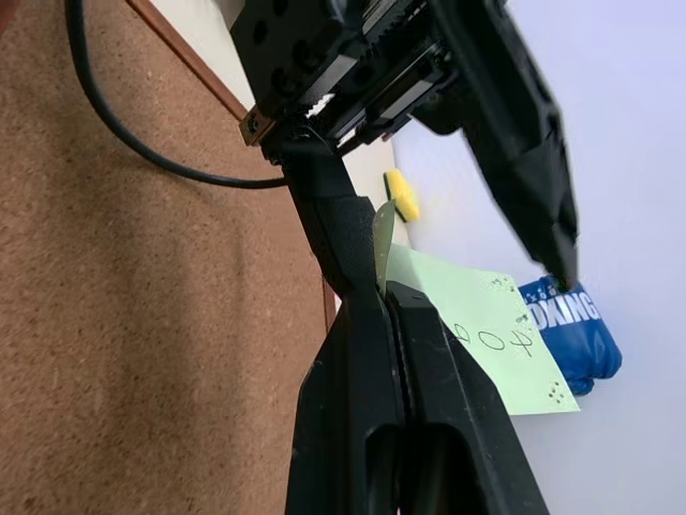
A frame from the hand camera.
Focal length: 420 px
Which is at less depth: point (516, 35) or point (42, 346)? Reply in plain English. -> point (516, 35)
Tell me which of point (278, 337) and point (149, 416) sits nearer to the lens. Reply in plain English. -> The nearer one is point (149, 416).
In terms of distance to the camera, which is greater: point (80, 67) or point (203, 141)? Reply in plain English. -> Point (203, 141) is farther.
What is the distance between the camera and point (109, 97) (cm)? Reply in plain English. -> About 20.0 cm.
